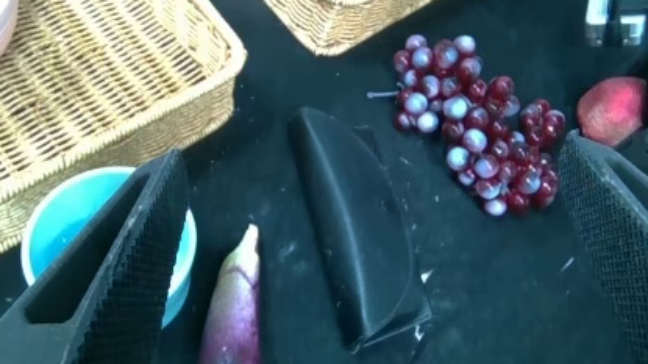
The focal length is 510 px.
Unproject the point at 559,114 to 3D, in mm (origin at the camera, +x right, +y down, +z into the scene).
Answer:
(215, -61, 454)

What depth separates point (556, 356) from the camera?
1.255 ft

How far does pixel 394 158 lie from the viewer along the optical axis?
42.4cm

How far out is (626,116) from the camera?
44.3 centimetres

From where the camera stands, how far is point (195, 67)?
400mm

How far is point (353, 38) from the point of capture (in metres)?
0.452

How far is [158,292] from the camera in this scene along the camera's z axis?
104mm

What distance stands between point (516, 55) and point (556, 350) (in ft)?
0.957

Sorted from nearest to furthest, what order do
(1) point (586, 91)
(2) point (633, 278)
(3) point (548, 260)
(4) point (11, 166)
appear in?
(2) point (633, 278) → (4) point (11, 166) → (3) point (548, 260) → (1) point (586, 91)

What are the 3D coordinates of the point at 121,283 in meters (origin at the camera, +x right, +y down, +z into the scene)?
(-0.034, 0.017, 0.086)

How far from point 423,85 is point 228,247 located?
20.5cm

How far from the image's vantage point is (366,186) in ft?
1.206

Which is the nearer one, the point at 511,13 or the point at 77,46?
the point at 77,46

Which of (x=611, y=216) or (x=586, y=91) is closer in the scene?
(x=611, y=216)

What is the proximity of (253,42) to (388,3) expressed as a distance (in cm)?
12.3

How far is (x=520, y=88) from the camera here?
498 mm

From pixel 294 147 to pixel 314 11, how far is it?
119mm

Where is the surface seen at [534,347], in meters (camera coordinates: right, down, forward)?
(0.161, 0.126, 0.381)

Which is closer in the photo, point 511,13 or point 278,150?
point 278,150

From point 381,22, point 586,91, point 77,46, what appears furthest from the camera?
point 586,91

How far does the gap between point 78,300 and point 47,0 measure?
15.36 inches

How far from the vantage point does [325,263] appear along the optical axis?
0.360m

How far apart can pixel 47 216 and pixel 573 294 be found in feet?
1.263
